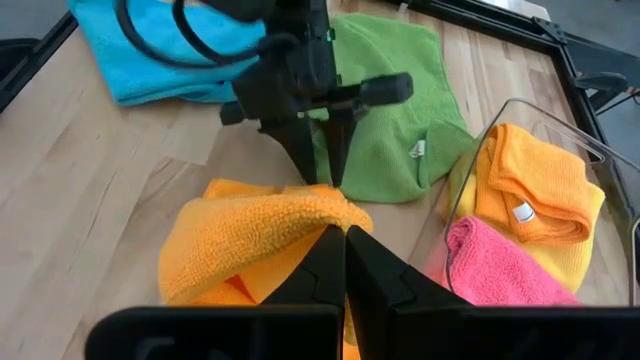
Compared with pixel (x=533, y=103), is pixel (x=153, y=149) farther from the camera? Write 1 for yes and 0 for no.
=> 0
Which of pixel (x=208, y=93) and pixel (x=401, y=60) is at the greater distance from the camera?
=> pixel (x=401, y=60)
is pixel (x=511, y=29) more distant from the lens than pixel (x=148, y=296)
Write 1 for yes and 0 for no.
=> 1
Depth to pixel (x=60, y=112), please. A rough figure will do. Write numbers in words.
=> three hundred twenty millimetres
